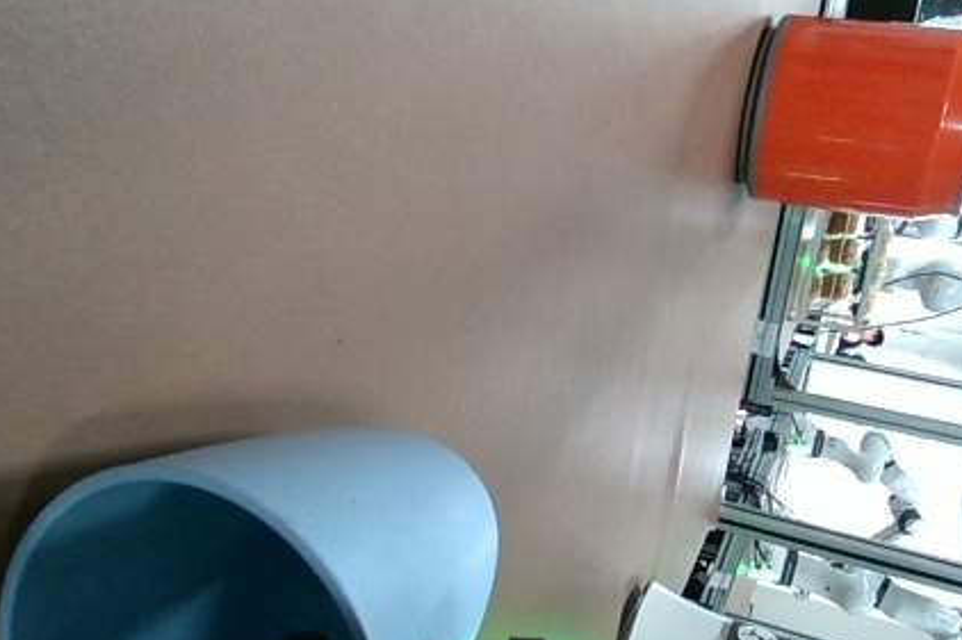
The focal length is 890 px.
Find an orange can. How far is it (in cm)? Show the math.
Location: (867, 112)
Endpoints: (859, 209), (880, 24)
Size in the image = √((880 - 859)² + (209 - 24)²) = 186 px
Actual size ≈ 17.3 cm
Depth = focal length × actual size / size in the image = 890 × 17.3 / 186 = 82.8 cm
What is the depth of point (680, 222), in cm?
68.0
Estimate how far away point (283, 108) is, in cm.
20.4
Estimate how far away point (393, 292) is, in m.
0.274
